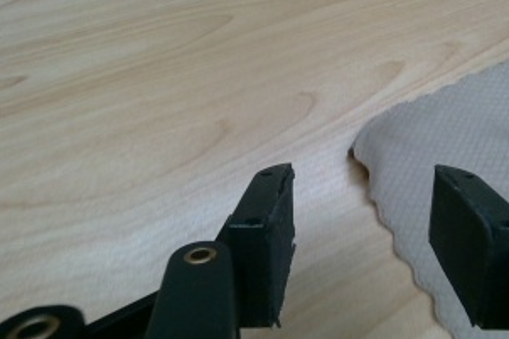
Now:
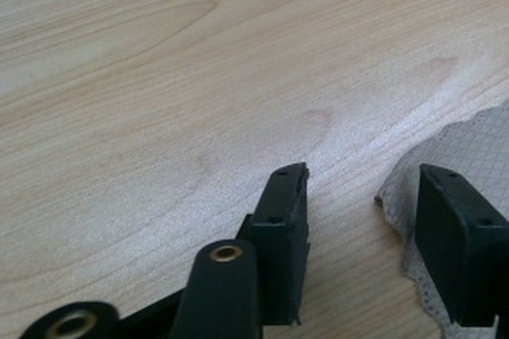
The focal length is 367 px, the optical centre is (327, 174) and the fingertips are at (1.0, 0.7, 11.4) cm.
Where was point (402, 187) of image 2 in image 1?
[365, 143]
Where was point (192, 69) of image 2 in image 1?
[214, 62]
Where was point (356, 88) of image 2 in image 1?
[333, 79]
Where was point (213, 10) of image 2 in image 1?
[229, 22]
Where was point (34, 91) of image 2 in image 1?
[95, 72]
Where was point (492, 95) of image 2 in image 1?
[429, 86]
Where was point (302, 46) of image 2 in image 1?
[295, 49]
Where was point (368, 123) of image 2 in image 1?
[341, 102]
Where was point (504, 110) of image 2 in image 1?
[436, 96]
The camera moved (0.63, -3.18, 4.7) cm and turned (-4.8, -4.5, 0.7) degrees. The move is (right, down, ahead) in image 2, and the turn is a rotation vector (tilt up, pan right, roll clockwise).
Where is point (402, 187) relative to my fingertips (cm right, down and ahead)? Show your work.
In image 1: (365, 143)
Lens distortion: small
Corrected for the turn = (365, 143) rotated by (4.8, 4.5, -0.7) degrees = (394, 111)
Shift in y = 111 - 187 = -76 px
Pixels from centre = 111 - 174 = -63 px
Depth = (focal length × move down - pixels from centre × move ahead) / shift = (367 × (-3.18) - (-63) × 4.7) / (-76) = (-1167.06 - (-296.1)) / (-76) = -870.96 / (-76) = 11.5 cm
Right of the camera = (x - centre x) × depth / focal length = (402 - 327) × 11.5 / 367 = 2.4 cm
Down from the camera = (y - centre y) × depth / focal length = (187 - 174) × 11.5 / 367 = 0.4 cm
Offset = (right, down, depth) - fingertips = (2.4, 0.4, 11.5) - (1.0, 0.7, 11.4) = (1.4, -0.3, 0.1) cm
Between the fingers? yes
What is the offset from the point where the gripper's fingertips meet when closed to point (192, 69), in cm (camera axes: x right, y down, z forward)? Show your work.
In image 1: (214, 62)
Lens distortion: small
Corrected for the turn = (214, 62) rotated by (4.8, 4.5, -0.7) degrees = (241, 31)
Shift in x = 241 - 192 = 49 px
Pixels from centre = 241 - 327 = -86 px
Depth = (focal length × move right - pixels from centre × move ahead) / shift = (367 × 0.63 - (-86) × 4.7) / 49 = (231.21 - (-404.2)) / 49 = 635.41 / 49 = 13.0 cm
Right of the camera = (x - centre x) × depth / focal length = (192 - 327) × 13.0 / 367 = -4.8 cm
Down from the camera = (y - centre y) × depth / focal length = (69 - 174) × 13.0 / 367 = -3.7 cm
Offset = (right, down, depth) - fingertips = (-4.8, -3.7, 13.0) - (1.0, 0.7, 11.4) = (-5.8, -4.4, 1.6) cm
Between the fingers? no
